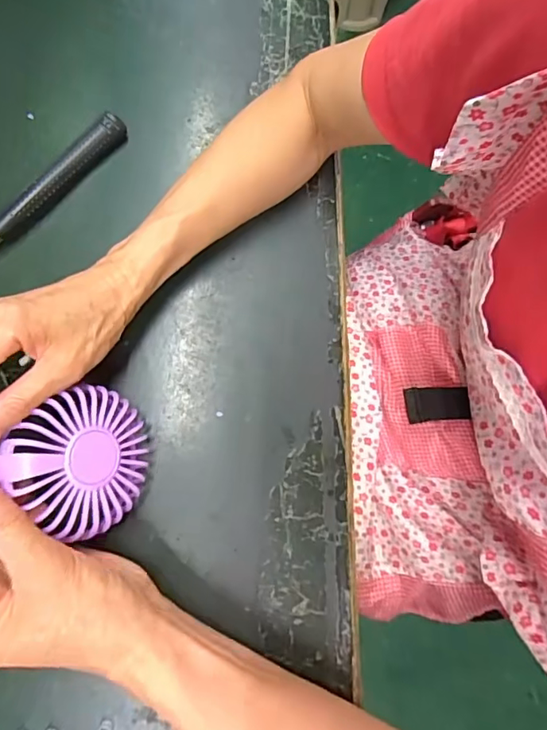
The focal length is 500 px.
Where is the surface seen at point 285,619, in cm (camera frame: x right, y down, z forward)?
(0.6, 15.0, 35.6)

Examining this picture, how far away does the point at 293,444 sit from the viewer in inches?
14.52

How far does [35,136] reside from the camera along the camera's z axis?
374 millimetres

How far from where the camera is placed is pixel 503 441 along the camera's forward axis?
1.024 feet

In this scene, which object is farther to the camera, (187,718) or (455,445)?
(455,445)

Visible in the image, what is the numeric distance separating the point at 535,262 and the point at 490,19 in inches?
4.38

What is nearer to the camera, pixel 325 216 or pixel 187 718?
pixel 187 718

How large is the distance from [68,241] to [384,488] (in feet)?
1.03

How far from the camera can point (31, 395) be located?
283 millimetres

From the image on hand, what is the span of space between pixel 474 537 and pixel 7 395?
0.35m

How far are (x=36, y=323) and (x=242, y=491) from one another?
6.93 inches

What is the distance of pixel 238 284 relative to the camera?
379mm

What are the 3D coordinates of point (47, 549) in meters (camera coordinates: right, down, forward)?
(-0.116, 0.087, 0.275)

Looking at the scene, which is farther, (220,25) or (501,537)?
(220,25)

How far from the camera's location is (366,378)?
16.53 inches

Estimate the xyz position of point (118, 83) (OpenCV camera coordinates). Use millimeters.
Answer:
(-135, -246, 386)

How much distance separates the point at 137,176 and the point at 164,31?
14.7 cm

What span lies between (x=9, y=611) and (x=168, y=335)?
18.2cm

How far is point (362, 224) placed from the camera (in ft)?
3.75

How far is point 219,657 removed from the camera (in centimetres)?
30.3

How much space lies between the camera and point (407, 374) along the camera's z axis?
42.5 centimetres

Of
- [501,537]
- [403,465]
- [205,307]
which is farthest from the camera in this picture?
[403,465]

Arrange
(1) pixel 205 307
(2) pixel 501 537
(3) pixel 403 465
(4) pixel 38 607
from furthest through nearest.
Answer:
1. (3) pixel 403 465
2. (1) pixel 205 307
3. (2) pixel 501 537
4. (4) pixel 38 607
